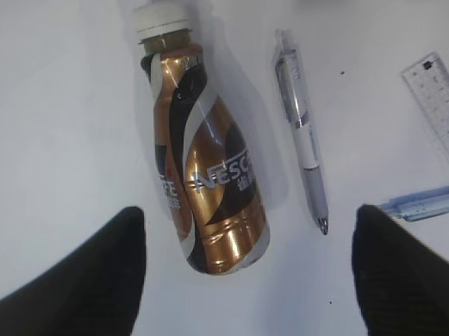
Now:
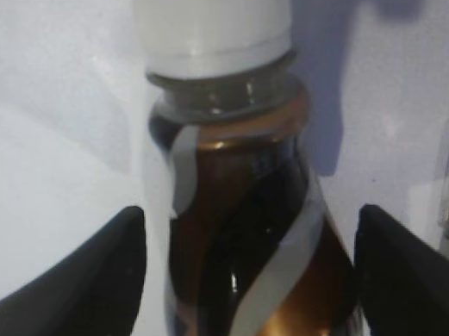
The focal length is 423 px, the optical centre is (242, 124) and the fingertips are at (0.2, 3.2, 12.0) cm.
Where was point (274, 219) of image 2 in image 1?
[195, 86]
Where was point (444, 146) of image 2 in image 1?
[268, 72]
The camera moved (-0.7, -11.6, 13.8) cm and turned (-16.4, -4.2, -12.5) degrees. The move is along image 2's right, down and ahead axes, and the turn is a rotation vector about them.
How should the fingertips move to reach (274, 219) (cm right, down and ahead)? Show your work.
Match in image 1: (195, 86)
Lens distortion: small
Corrected for the turn = (195, 86) rotated by (16.4, 4.2, 12.5) degrees = (248, -48)
Parallax in y = -48 - 219 = -267 px
Pixels from centre = -48 - 124 = -172 px
Depth = (focal length * move down - pixels from centre * move ahead) / parallax = (423 * (-11.6) - (-172) * 13.8) / (-267) = (-4906.8 - (-2373.6)) / (-267) = -2533.2 / (-267) = 9.5 cm
Right of the camera = (x - centre x) * depth / focal length = (274 - 242) * 9.5 / 423 = 0.7 cm
Down from the camera = (y - centre y) * depth / focal length = (219 - 124) * 9.5 / 423 = 2.1 cm
From the fingertips = (right, down, depth) - fingertips = (0.7, 2.1, 9.5) - (0.2, 3.2, 12.0) = (0.5, -1.1, -2.5) cm
Between the fingers? no
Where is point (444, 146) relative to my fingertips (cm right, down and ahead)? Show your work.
Match in image 1: (268, 72)
Lens distortion: small
Corrected for the turn = (268, 72) rotated by (16.4, 4.2, 12.5) degrees = (328, -48)
Parallax in y = -48 - 146 = -194 px
Pixels from centre = -48 - 124 = -172 px
Depth = (focal length * move down - pixels from centre * move ahead) / parallax = (423 * (-11.6) - (-172) * 13.8) / (-194) = (-4906.8 - (-2373.6)) / (-194) = -2533.2 / (-194) = 13.1 cm
Right of the camera = (x - centre x) * depth / focal length = (444 - 242) * 13.1 / 423 = 6.3 cm
Down from the camera = (y - centre y) * depth / focal length = (146 - 124) * 13.1 / 423 = 0.7 cm
From the fingertips = (right, down, depth) - fingertips = (6.3, 0.7, 13.1) - (0.2, 3.2, 12.0) = (6.1, -2.5, 1.1) cm
Between the fingers? no
